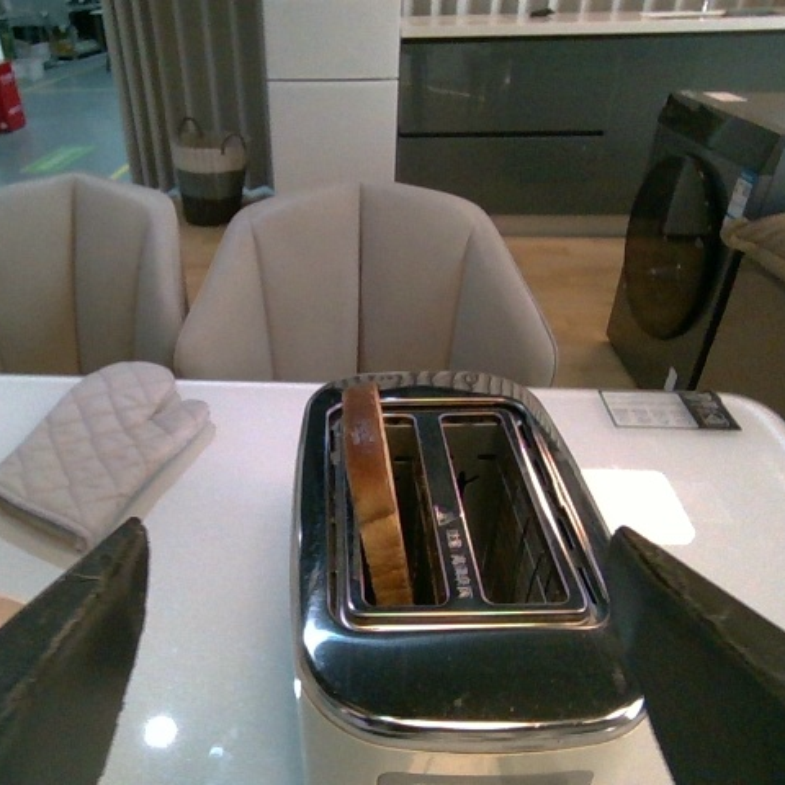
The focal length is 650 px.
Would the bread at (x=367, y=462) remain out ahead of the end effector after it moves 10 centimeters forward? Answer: Yes.
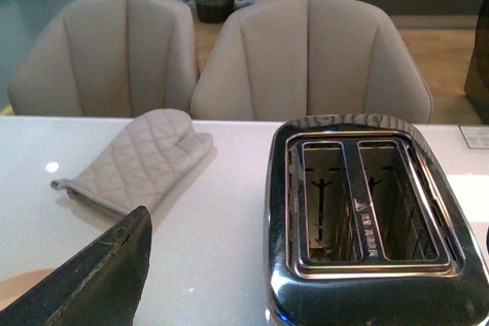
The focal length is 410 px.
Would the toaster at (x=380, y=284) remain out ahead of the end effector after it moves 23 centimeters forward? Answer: No.
